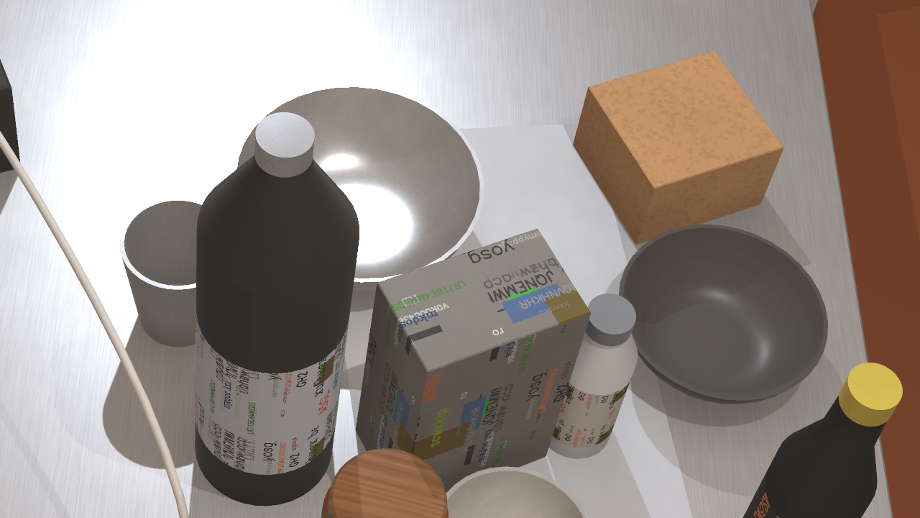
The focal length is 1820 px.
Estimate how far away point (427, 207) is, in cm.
129.0
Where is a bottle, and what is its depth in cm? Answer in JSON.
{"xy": [272, 318], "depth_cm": 97.9}
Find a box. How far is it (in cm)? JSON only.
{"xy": [472, 358], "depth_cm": 103.4}
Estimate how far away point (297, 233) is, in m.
0.948
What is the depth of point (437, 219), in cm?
128.1
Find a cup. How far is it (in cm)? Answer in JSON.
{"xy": [164, 260], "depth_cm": 121.4}
